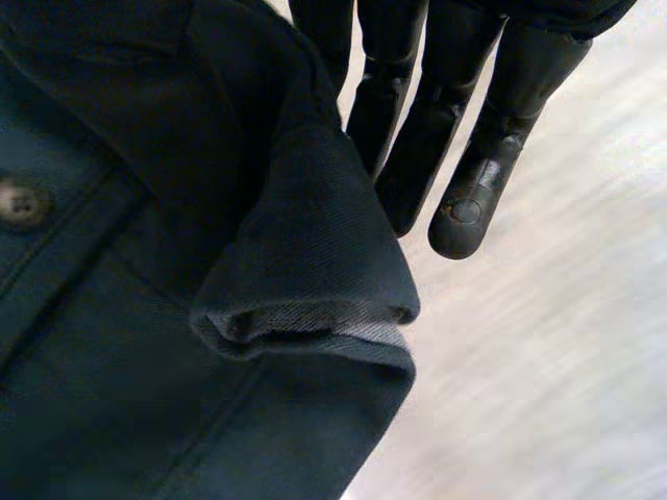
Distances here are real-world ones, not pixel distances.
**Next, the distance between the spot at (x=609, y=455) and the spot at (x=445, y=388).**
7.7 inches

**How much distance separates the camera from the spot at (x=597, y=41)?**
19.6 inches

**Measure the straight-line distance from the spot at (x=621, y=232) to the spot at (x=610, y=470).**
11.0 inches

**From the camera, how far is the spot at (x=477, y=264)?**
21.6 inches

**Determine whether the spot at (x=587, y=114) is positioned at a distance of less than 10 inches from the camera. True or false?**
False

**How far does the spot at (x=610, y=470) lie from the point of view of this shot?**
18.8 inches

